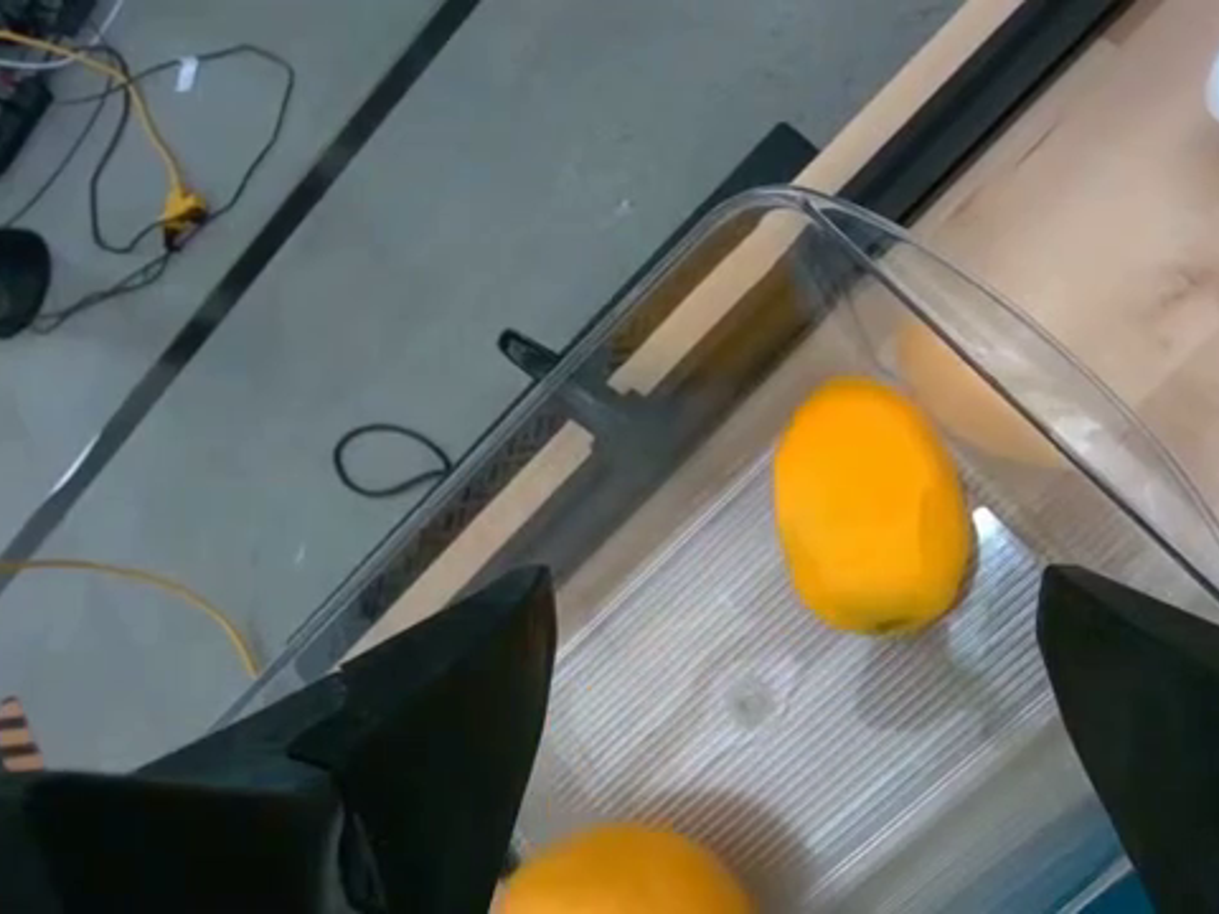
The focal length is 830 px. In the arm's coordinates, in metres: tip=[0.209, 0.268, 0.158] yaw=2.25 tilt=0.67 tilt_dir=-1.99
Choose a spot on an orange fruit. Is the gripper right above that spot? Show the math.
Orange fruit: pixel (874, 529)
Going straight down, the gripper lands at: (934, 642)
Gap right in the picture ≈ -0.008 m
Gap up in the picture ≈ 0.028 m
Picture right, in the arm's axes = (cos(yaw), sin(yaw)) = (cos(2.25), sin(2.25)) = (-0.628, 0.778)
Picture up, in the arm's axes = (-sin(yaw), cos(yaw)) = (-0.778, -0.628)
Move = gap right × picture right + gap up × picture up = -0.008 × (-0.628, 0.778) + 0.028 × (-0.778, -0.628) = (-0.017, -0.024) m
Goal = tip + move = (0.209, 0.268) + (-0.017, -0.024) = (0.192, 0.244) m
Distance to move = √((-0.017)² + (-0.024)²) = 0.029 m
Lined up (within 0.02 m)? 0.029 ≥ 0.02, so no
